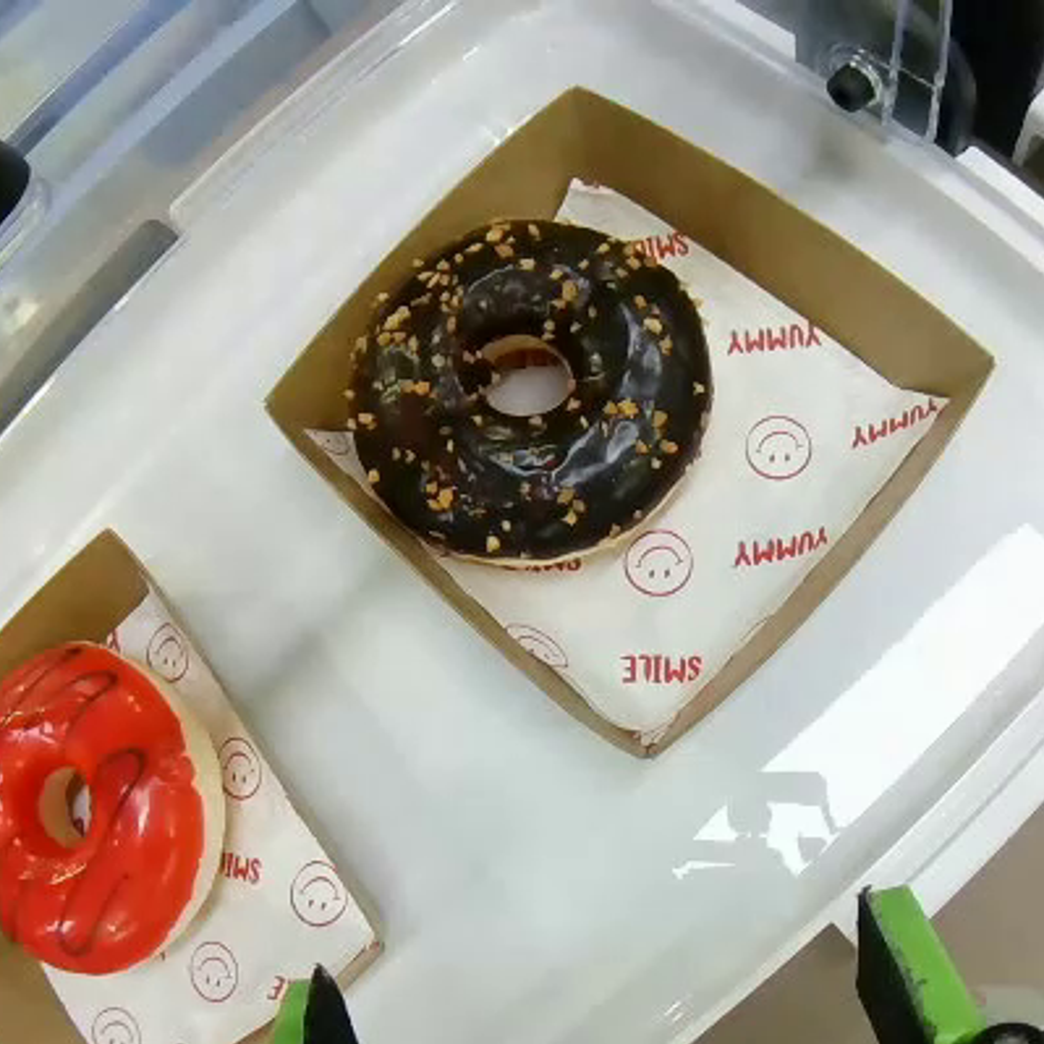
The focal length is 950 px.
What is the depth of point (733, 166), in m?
0.23
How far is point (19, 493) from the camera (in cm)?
29.7
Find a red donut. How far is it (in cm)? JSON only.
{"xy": [95, 901], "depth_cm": 23.9}
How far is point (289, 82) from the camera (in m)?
0.28
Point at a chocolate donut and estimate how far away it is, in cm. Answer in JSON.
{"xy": [495, 485], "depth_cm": 22.4}
